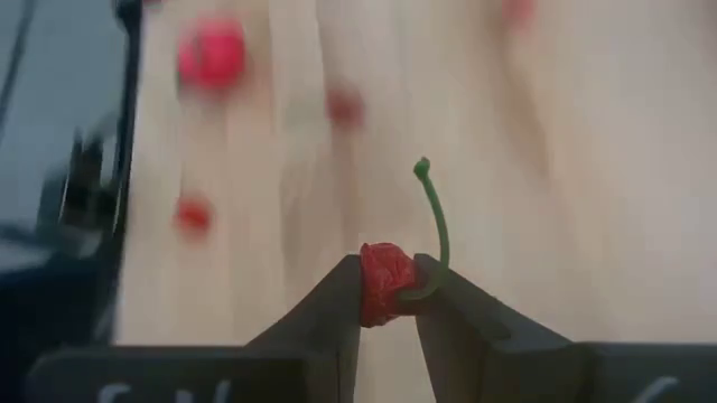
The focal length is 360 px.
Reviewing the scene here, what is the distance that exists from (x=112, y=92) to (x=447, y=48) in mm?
332

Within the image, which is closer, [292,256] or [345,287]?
[345,287]

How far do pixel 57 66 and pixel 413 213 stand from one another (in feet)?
1.48

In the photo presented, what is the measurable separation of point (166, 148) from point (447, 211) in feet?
0.82

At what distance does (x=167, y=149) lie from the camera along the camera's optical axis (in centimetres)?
32.3

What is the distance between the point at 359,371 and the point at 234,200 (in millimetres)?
156

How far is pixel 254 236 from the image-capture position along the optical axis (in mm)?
269

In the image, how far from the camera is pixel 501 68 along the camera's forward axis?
25.4 cm

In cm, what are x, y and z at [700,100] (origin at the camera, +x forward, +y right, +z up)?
(21.1, 20.3, 6.1)

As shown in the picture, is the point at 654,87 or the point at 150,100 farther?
the point at 150,100

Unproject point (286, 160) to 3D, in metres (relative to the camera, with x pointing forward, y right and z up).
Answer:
(0.282, -0.054, 0.033)

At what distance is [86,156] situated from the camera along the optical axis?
0.30m

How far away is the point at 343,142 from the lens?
0.894 ft

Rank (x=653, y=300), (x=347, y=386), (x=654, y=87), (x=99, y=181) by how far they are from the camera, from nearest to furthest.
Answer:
(x=347, y=386), (x=653, y=300), (x=654, y=87), (x=99, y=181)

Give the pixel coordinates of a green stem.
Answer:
(439, 218)

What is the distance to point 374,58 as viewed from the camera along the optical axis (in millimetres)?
288

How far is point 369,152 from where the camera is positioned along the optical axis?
26.4 cm

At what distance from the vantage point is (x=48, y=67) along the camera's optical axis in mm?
419
